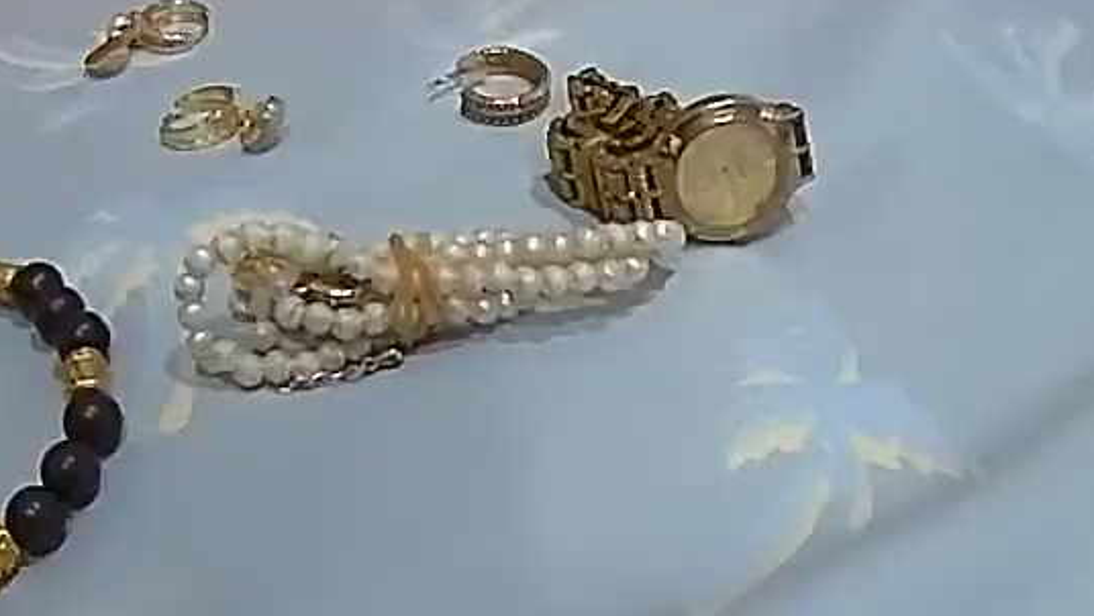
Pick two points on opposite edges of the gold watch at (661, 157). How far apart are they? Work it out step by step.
True span ≈ 4.0 cm
Opposite edges: (548, 138), (804, 182)
Span in the image = sqrt((804 - 548)^2 + (182 - 138)^2) = 260 px
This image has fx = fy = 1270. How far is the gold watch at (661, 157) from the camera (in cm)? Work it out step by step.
Depth = focal length * true span / span in the image = 1270 * 4.0 / 260 = 19.5 cm
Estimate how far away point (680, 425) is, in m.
0.17
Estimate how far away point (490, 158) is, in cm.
20.2
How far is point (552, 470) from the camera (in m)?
0.16
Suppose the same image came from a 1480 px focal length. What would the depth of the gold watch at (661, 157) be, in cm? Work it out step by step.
Depth = focal length * true span / span in the image = 1480 * 4.0 / 260 = 22.8 cm
